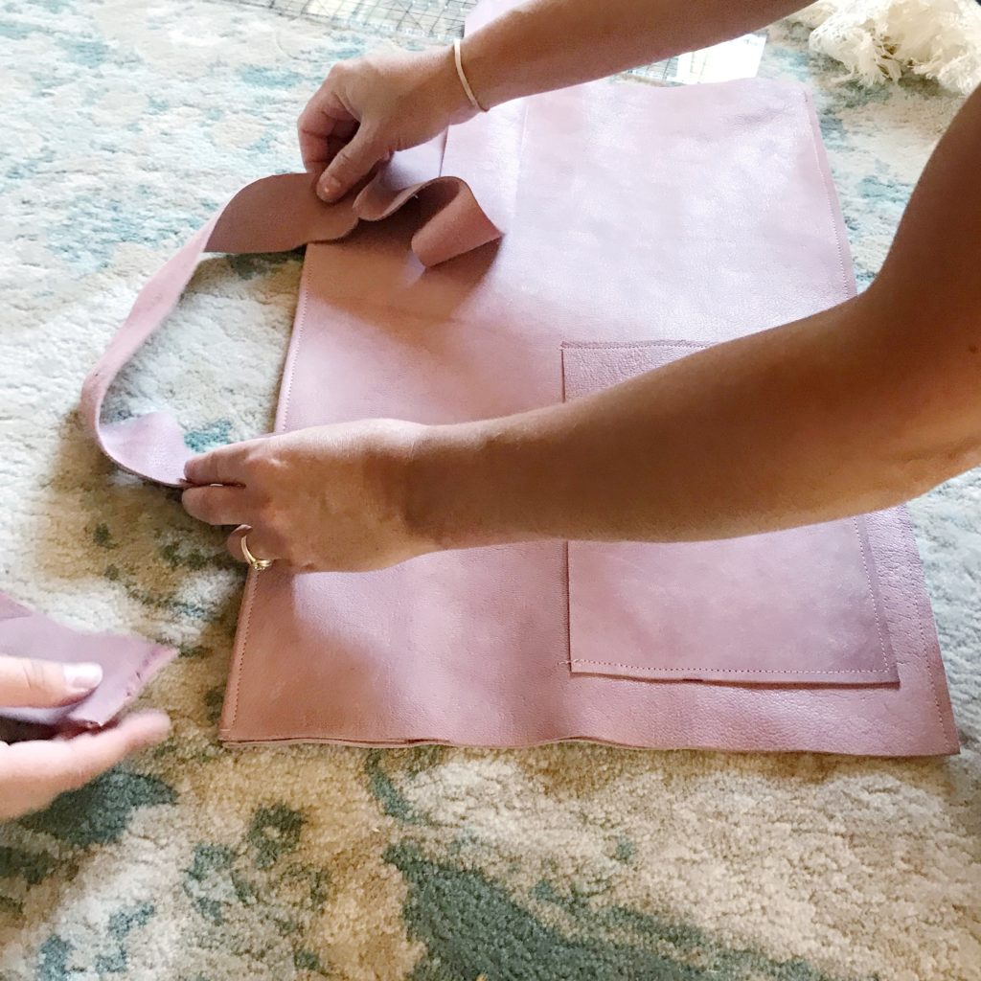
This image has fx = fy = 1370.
[INFO] the sewn leather pocket observed depth: 86cm
[INFO] camera-nearest of the point at (382, 269) and the point at (870, 490): the point at (870, 490)
[INFO] foreground pick, the point at (154, 668) vs the thin gold bracelet: the point at (154, 668)
[INFO] the leather strap at (275, 233) depth: 99cm
[INFO] the point at (368, 89) z-depth: 94cm
